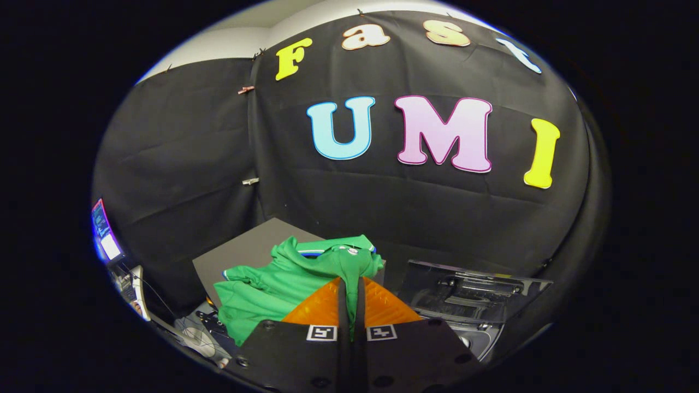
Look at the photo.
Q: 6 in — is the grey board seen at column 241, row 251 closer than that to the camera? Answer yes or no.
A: No.
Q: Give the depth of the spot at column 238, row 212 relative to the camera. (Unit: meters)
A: Estimated at 1.023 m.
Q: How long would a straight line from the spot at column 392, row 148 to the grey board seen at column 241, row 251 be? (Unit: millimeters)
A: Estimated: 639 mm.
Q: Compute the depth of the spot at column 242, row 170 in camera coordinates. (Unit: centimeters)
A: Around 97.6 cm.
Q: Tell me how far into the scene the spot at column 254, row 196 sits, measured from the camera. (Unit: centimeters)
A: Looks like 109.9 cm.
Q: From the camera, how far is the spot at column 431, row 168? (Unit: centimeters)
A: Estimated at 60.3 cm.
